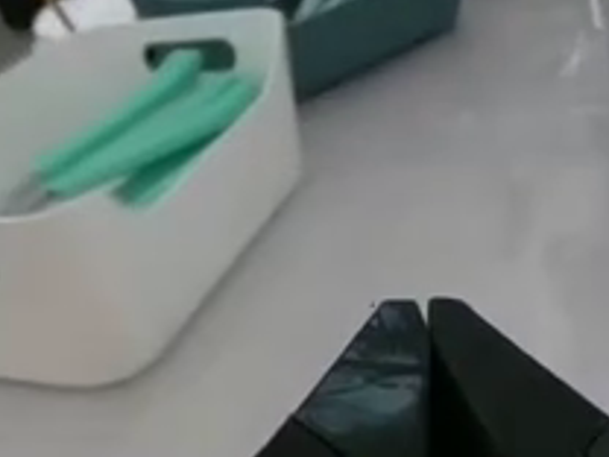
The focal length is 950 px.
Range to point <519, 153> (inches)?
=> Close to 18 inches.
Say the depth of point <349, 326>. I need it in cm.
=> Depth: 37 centimeters.
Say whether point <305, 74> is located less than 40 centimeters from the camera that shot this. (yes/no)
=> no
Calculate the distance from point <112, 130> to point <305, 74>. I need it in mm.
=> It's about 142 millimeters.
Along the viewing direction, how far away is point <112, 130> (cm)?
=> That's 46 centimeters.
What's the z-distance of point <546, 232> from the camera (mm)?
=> Looks like 386 millimeters.
